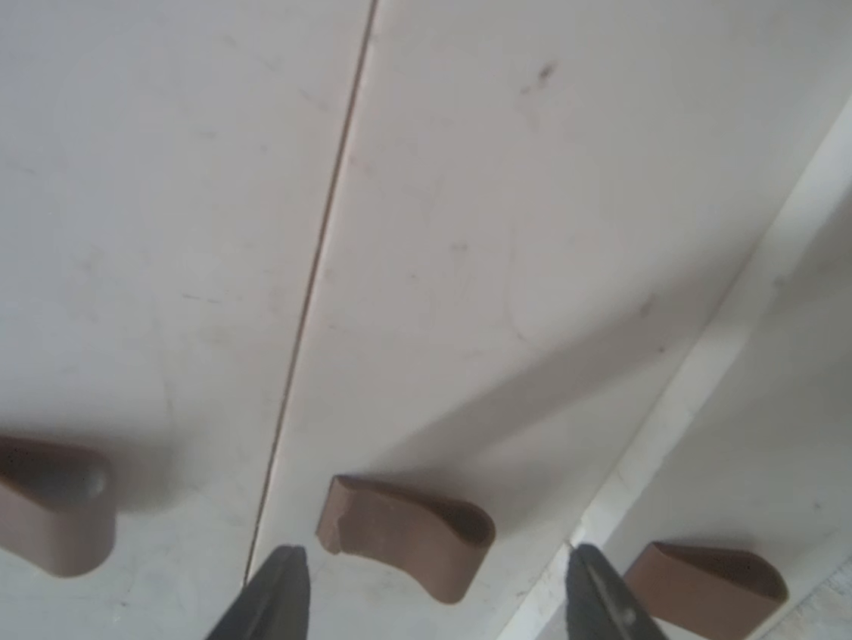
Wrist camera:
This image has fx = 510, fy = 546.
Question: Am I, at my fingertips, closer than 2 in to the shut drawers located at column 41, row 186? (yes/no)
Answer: no

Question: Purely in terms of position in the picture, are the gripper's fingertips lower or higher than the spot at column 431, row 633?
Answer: higher

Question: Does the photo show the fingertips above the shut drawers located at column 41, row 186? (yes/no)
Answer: no

